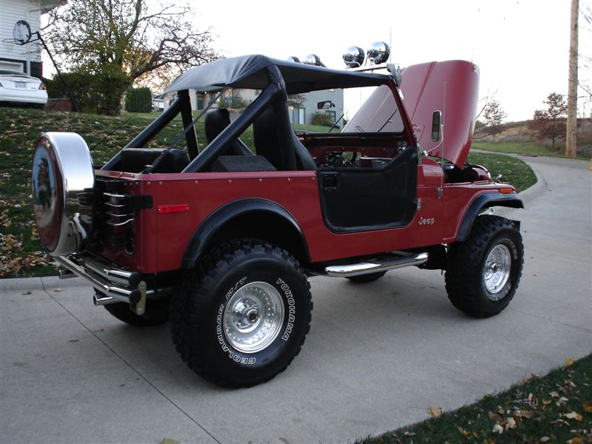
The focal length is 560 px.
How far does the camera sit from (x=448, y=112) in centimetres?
534

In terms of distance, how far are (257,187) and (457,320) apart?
262cm

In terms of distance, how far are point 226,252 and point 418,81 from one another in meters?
3.16

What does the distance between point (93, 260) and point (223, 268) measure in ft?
3.46

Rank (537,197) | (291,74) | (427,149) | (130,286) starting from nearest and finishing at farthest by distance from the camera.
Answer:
(130,286)
(291,74)
(427,149)
(537,197)

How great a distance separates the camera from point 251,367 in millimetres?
3686

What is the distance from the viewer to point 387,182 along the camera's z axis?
4516mm

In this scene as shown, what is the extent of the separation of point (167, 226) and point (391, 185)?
1.99 m

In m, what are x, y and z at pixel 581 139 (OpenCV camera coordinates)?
(14.60, -4.22, 28.62)

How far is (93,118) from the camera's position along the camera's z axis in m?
14.0

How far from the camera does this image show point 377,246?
4.51 meters

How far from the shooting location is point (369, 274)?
6328 millimetres

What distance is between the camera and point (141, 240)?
3.30 metres

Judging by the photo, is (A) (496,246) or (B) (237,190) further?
(A) (496,246)

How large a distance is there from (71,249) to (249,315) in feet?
4.01

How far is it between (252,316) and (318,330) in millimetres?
1249

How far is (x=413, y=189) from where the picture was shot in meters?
4.67

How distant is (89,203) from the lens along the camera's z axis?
3434mm

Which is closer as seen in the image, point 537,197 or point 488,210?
point 488,210

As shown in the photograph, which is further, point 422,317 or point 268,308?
point 422,317

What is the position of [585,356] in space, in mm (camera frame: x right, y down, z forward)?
(2273, 1054, 4387)

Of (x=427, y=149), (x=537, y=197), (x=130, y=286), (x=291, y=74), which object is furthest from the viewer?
(x=537, y=197)

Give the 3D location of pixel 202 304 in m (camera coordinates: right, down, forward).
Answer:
(-0.58, 0.51, 3.44)
